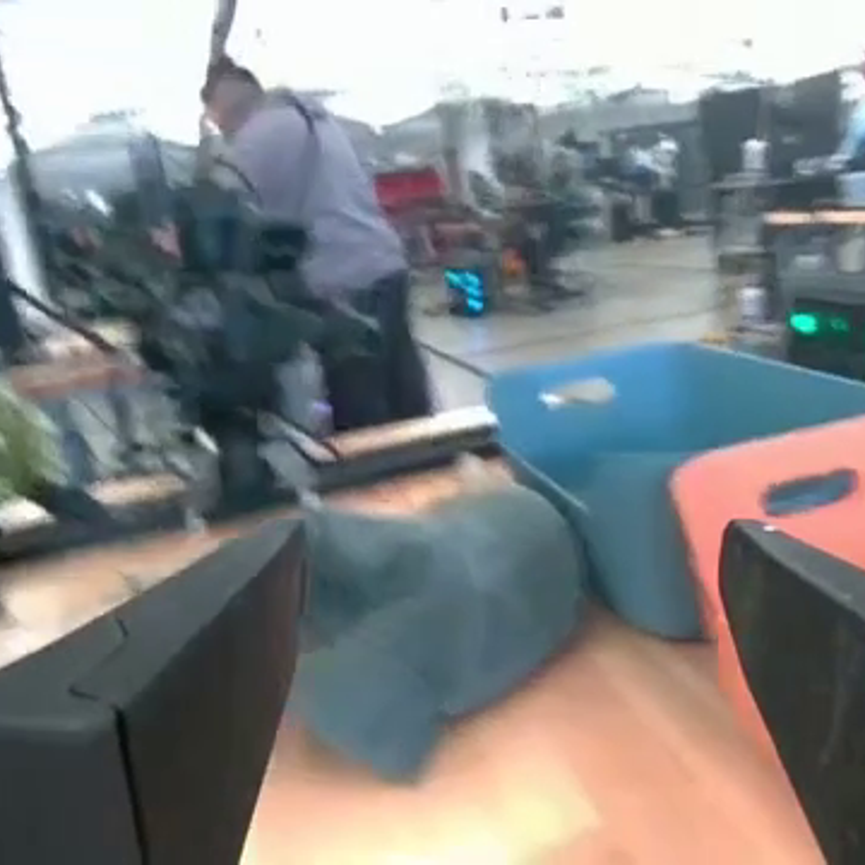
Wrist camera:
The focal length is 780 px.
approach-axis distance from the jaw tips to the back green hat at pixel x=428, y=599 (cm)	25.8
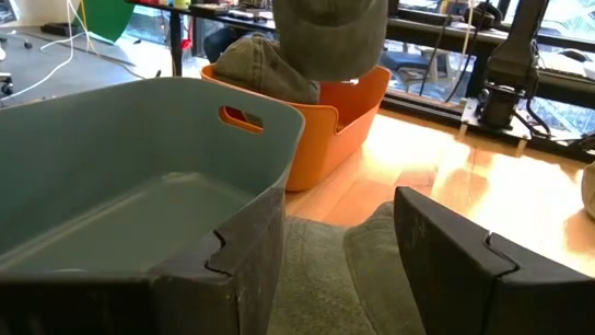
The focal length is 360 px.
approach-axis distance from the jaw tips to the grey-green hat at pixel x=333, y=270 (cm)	10.0
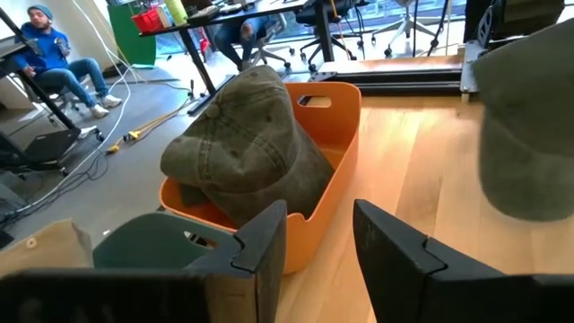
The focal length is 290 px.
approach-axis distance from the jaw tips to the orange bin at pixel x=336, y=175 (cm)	24.1
